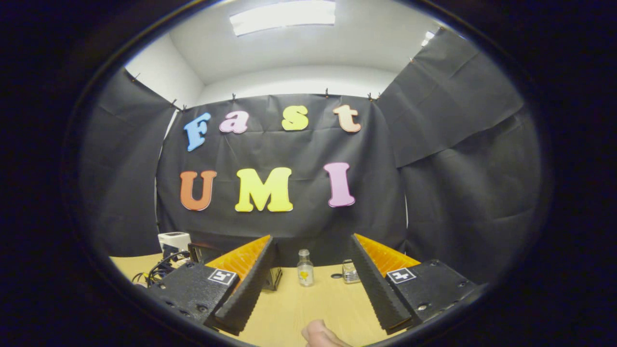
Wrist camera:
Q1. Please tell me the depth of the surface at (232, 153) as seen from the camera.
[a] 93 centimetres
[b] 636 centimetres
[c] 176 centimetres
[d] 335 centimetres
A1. [a] 93 centimetres

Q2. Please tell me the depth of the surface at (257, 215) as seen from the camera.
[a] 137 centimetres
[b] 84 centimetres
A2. [b] 84 centimetres

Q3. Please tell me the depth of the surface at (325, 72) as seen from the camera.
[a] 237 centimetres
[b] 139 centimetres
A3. [b] 139 centimetres

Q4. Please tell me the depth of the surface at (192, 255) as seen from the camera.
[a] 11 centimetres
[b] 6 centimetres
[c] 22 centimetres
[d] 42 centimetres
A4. [d] 42 centimetres

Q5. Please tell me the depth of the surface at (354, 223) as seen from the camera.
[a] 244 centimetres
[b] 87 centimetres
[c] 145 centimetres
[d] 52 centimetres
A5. [b] 87 centimetres

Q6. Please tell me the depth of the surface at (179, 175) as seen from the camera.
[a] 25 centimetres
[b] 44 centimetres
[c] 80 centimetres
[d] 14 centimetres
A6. [c] 80 centimetres

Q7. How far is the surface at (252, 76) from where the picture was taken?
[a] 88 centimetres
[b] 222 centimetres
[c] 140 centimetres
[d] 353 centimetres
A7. [c] 140 centimetres

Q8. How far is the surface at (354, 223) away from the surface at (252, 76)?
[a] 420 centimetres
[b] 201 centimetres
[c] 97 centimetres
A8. [b] 201 centimetres

